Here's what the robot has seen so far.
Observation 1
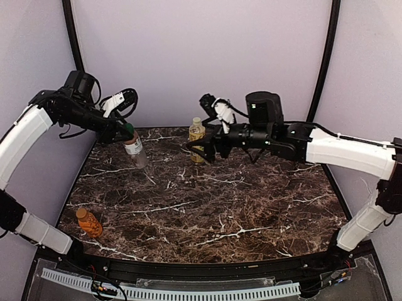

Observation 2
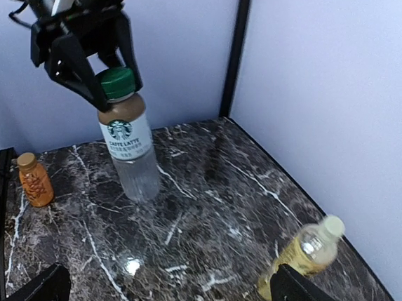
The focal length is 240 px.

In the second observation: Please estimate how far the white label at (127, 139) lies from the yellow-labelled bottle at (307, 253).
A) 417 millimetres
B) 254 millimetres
B
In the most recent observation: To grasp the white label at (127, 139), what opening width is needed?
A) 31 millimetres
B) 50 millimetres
B
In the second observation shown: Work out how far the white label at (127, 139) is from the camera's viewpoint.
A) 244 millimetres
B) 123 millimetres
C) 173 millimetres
A
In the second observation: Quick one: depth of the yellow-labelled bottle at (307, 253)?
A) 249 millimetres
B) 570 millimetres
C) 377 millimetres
A
